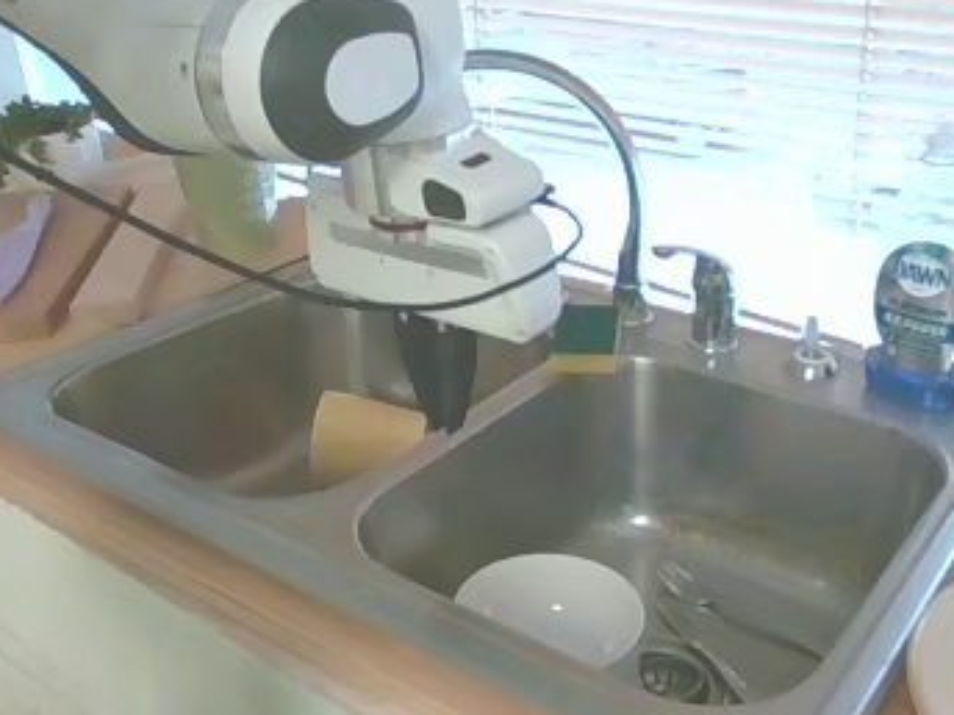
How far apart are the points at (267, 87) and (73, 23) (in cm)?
11.0
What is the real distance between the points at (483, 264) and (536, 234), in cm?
3.7
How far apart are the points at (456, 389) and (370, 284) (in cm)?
9.2
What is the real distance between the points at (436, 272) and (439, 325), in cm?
4.6
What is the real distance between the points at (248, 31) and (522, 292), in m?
0.21
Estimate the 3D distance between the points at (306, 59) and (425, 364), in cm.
27.1
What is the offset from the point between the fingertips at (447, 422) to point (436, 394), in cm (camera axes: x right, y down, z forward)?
-0.7, -2.0, -0.5
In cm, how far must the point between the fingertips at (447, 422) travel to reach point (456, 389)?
4.5
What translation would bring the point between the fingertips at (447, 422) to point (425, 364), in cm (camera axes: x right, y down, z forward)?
-1.3, -4.2, -2.2
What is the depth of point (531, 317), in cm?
66.7
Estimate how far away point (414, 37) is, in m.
0.59
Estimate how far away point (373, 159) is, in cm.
65.1
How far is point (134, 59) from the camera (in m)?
0.58
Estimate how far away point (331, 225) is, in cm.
74.7
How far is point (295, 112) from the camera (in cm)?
54.7
